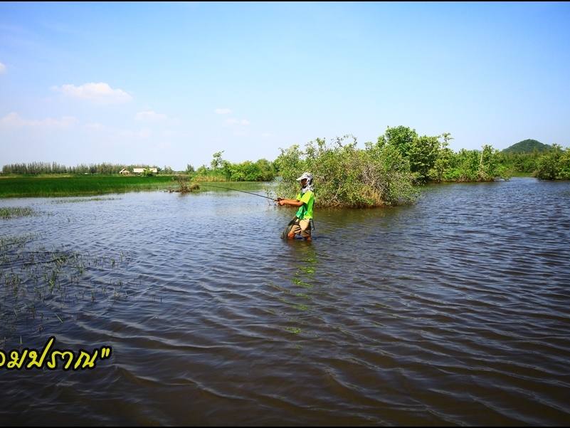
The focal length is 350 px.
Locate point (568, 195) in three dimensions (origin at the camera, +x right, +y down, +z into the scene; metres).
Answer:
(23.72, -1.55, 29.13)

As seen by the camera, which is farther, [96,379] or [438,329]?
[438,329]

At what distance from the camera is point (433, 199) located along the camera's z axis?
29324mm

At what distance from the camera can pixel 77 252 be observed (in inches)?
455

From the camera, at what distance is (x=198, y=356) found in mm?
4890

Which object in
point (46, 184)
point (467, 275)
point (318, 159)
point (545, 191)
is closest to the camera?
point (467, 275)

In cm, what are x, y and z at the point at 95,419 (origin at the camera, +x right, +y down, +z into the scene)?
(-199, 214, 366)

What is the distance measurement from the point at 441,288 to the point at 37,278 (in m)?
9.45

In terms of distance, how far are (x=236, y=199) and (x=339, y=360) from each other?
29.3m

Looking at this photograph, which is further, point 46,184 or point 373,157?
point 46,184

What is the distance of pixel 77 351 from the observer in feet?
16.8

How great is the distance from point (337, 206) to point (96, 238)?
48.7ft

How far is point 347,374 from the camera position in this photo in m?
4.33

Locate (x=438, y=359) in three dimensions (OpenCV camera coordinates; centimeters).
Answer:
(203, 192, 461)

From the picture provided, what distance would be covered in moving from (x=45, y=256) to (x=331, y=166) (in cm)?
1618

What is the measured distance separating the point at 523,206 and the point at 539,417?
883 inches

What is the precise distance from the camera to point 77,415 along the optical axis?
372 centimetres

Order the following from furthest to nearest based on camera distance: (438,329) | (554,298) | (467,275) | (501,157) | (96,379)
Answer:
1. (501,157)
2. (467,275)
3. (554,298)
4. (438,329)
5. (96,379)

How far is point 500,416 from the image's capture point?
11.5 ft

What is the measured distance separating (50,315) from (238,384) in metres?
4.29

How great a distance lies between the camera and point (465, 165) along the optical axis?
62.6 meters

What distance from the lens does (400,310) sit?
20.4 ft

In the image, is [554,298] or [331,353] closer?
[331,353]
